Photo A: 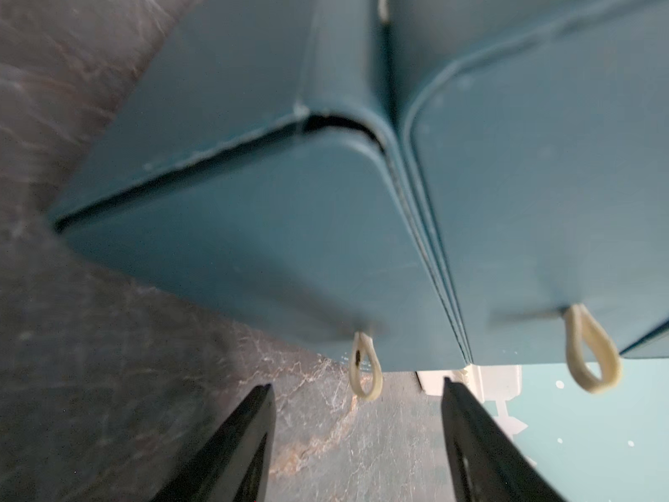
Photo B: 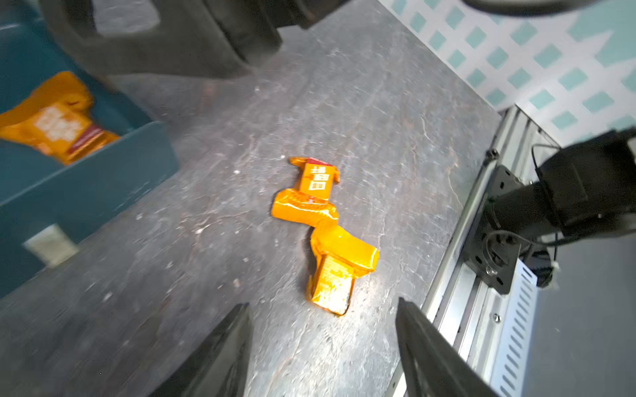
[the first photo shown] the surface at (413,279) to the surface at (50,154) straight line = 8.9 cm
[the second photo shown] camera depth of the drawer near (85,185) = 14.6 cm
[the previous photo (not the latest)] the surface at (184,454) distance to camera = 8.6 cm
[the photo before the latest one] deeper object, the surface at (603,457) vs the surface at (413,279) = The surface at (603,457)
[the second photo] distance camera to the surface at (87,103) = 19.8 cm
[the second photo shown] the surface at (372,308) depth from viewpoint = 22.2 cm
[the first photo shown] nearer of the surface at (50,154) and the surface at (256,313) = The surface at (50,154)
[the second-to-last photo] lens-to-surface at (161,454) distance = 8.0 cm
